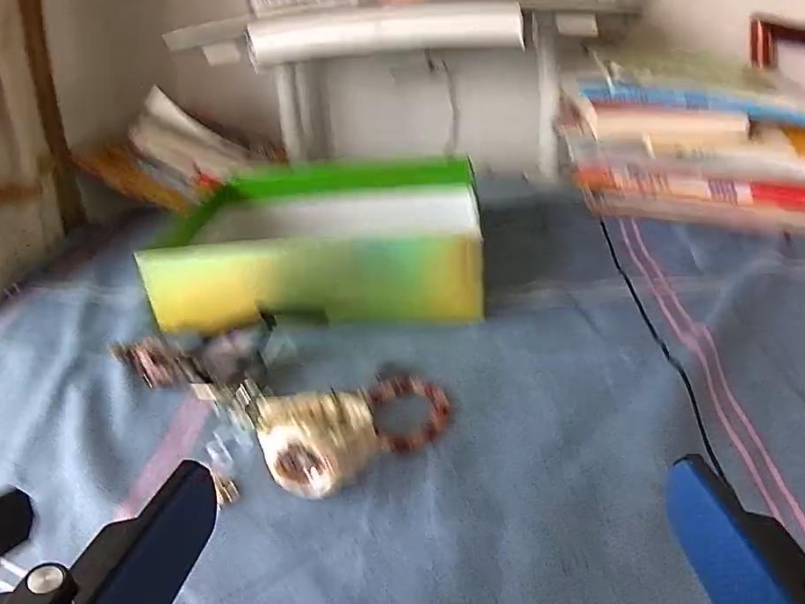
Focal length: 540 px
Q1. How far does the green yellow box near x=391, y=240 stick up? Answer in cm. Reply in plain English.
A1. Its top is 7.2 centimetres up.

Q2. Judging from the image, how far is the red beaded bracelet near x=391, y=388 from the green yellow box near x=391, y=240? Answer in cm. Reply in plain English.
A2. 10.4 centimetres or so.

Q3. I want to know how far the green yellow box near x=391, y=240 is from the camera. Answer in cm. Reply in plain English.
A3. That's 38.0 centimetres.

